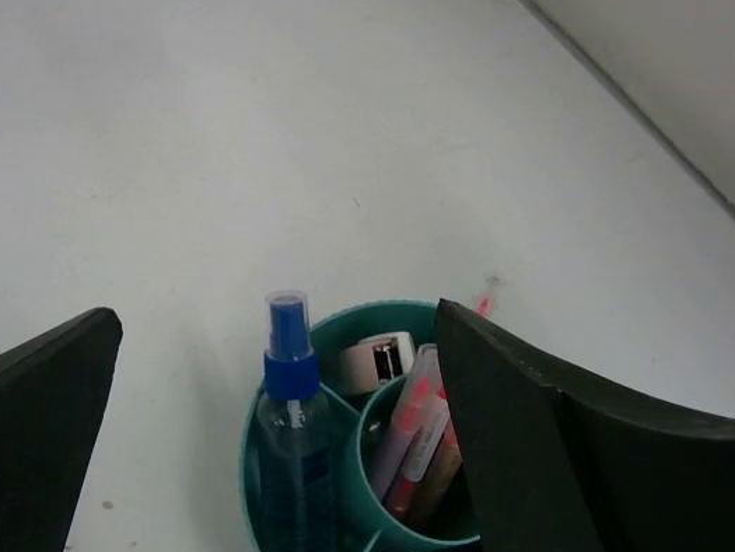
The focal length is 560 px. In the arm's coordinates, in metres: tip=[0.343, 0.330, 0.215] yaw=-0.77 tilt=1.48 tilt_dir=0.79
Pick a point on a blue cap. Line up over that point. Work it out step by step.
Blue cap: at (290, 362)
Where the gripper would land: (263, 422)
Error right in the image ≈ 0.009 m
Error up in the image ≈ 0.018 m
Image right, in the arm's axes = (cos(yaw), sin(yaw)) = (cos(-0.77), sin(-0.77)) = (0.718, -0.696)
Image up, in the arm's axes = (-sin(yaw), cos(yaw)) = (0.696, 0.718)
Move = error right · image right + error up · image up = 0.009 · (0.718, -0.696) + 0.018 · (0.696, 0.718) = (0.019, 0.007) m
Target = tip + move = (0.343, 0.330) + (0.019, 0.007) = (0.362, 0.337) m
Distance to move = √(0.019² + 0.007²) = 0.02025 m
Lined up before moving (within 0.02 m)? 0.02025 ≥ 0.02, so no
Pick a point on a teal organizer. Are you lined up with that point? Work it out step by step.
Teal organizer: at (374, 542)
Where the gripper would land: (263, 422)
Error right in the image ≈ 0.044 m
Error up in the image ≈ -0.042 m
Image right, in the arm's axes = (cos(yaw), sin(yaw)) = (cos(-0.77), sin(-0.77)) = (0.718, -0.696)
Image up, in the arm's axes = (-sin(yaw), cos(yaw)) = (0.696, 0.718)
Move = error right · image right + error up · image up = 0.044 · (0.718, -0.696) + (-0.042) · (0.696, 0.718) = (0.002, -0.061) m
Target = tip + move = (0.343, 0.330) + (0.002, -0.061) = (0.345, 0.269) m
Distance to move = √(0.002² + (-0.061)²) = 0.061 m
Lined up (within 0.02 m)? 0.061 ≥ 0.02, so no
